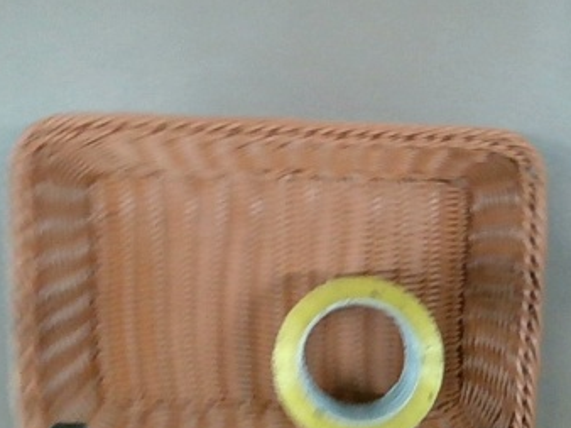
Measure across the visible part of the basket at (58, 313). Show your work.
Actual size ≈ 34.3 cm
Opposite edges: (13, 298), (540, 307)
Size in the image = √((540 − 13)² + (307 − 298)²) = 527 px
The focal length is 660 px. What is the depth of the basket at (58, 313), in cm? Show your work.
Distance from the camera = focal length × actual size / size in the image = 660 × 34.3 / 527 = 43.0 cm
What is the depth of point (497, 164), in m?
0.437
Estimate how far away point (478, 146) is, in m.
0.420
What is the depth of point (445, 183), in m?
0.481
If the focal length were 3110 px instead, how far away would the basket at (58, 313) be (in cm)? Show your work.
Distance from the camera = focal length × actual size / size in the image = 3110 × 34.3 / 527 = 202.4 cm
